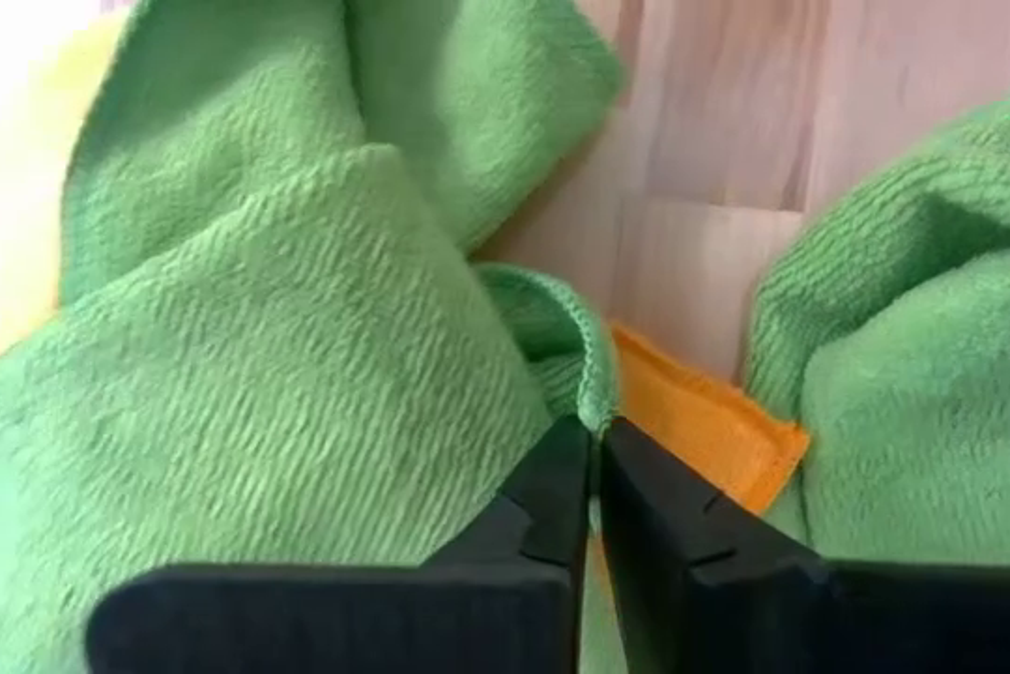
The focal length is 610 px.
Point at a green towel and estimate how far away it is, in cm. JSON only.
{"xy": [285, 390], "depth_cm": 10.7}
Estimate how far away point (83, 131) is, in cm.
11.2
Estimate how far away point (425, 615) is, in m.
0.034
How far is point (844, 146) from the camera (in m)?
0.142
